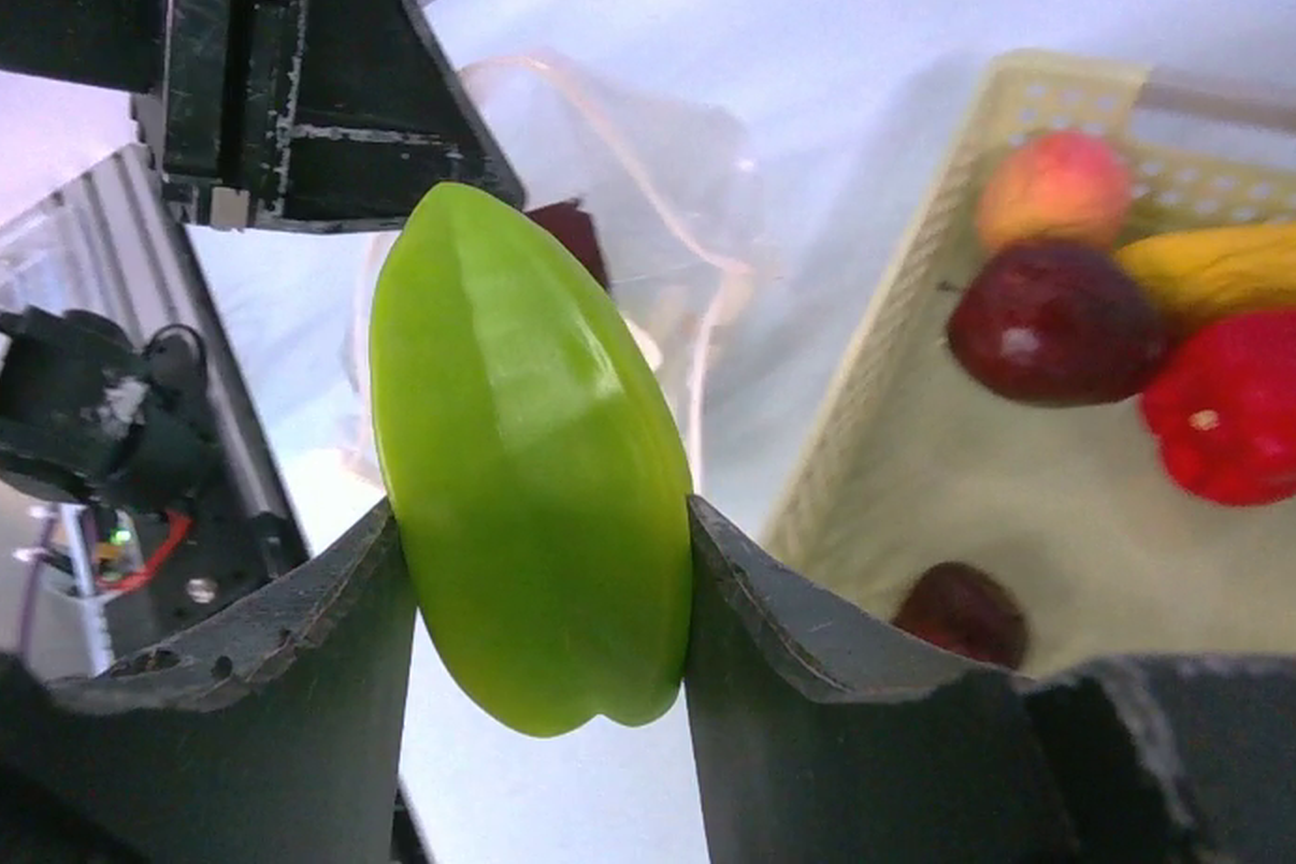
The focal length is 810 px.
| est. length of the bright green fruit seen at (530, 444) (inches) | 3.4 |
| the dark red apple seen at (1059, 326) grip opening (inches) | 3.1 |
| width of the bright green fruit seen at (530, 444) in scene (inches) | 1.8 |
